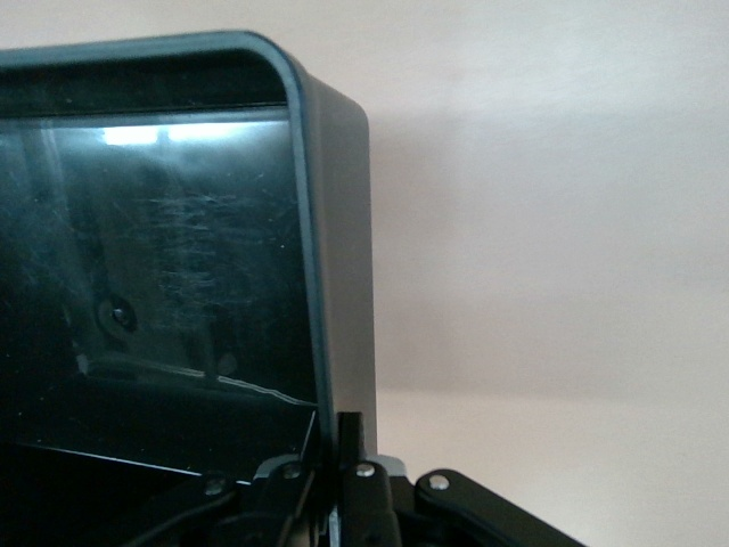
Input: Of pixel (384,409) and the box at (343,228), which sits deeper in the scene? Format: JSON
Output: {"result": "pixel (384,409)"}
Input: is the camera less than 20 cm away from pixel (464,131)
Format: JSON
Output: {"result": false}
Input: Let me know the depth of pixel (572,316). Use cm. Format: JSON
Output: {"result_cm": 41.6}
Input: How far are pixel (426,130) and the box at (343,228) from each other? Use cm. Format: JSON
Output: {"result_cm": 27.4}
